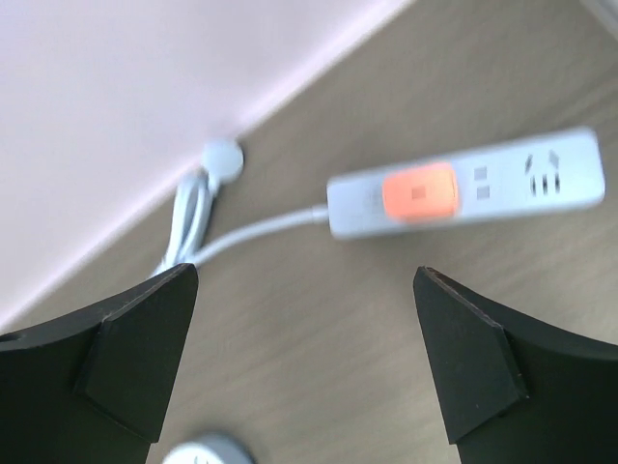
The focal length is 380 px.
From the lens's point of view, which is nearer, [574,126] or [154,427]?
[154,427]

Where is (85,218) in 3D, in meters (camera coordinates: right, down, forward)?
(-0.235, -0.013, 0.392)

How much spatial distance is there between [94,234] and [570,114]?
0.459m

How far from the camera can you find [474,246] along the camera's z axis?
26.8 centimetres

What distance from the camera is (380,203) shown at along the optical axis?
26.8 cm

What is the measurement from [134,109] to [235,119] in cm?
9.1

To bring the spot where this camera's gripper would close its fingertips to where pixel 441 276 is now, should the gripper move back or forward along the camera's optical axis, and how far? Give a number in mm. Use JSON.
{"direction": "back", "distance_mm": 18}

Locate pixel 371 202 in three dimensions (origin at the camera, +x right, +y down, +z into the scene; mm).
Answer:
(44, -21, 271)

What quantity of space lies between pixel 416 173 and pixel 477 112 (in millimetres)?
98

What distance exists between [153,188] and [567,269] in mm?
374

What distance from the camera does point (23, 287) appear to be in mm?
454

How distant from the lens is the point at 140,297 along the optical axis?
10.7cm

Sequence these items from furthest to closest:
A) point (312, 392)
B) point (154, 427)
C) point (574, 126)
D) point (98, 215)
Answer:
point (98, 215) > point (312, 392) > point (574, 126) > point (154, 427)

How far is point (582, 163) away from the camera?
0.722 feet

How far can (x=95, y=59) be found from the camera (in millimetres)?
248

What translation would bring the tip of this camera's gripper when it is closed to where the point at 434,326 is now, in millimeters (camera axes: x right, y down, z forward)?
(44, 14, -22)

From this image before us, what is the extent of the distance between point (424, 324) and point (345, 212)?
0.493 feet

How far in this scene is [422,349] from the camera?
0.277 m

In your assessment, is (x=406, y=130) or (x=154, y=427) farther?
(x=406, y=130)

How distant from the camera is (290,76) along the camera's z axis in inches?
13.44

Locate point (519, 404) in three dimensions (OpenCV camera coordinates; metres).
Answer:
(0.042, 0.035, 0.075)

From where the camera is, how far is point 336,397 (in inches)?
11.84

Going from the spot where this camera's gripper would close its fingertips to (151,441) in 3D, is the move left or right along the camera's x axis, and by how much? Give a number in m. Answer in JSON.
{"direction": "left", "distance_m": 0.045}

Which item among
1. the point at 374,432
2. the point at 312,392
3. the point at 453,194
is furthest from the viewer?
the point at 312,392

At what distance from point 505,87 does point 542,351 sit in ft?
0.836

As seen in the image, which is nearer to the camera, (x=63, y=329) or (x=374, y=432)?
(x=63, y=329)

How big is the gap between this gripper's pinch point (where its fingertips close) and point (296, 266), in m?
0.176
